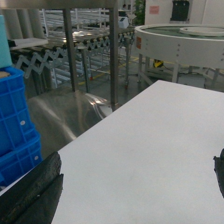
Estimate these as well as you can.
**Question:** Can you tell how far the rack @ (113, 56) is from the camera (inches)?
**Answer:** approx. 44.3 inches

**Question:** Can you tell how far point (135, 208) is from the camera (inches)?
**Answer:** approx. 13.4 inches

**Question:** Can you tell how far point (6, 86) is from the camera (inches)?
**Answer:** approx. 14.9 inches

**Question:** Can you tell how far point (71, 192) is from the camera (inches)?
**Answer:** approx. 15.0 inches

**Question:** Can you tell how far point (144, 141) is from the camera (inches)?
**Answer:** approx. 20.3 inches

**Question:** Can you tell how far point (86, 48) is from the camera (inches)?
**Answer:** approx. 70.9 inches

